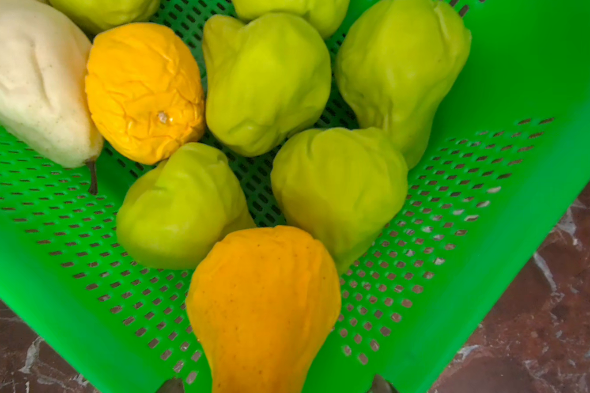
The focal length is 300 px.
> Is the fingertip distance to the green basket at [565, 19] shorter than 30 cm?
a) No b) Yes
b
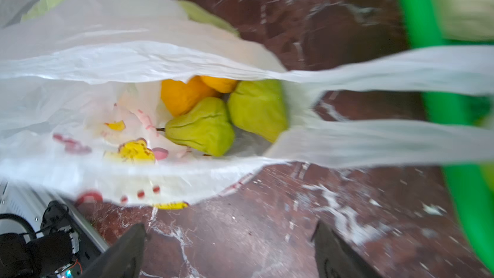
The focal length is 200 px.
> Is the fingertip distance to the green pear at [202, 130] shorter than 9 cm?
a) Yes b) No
b
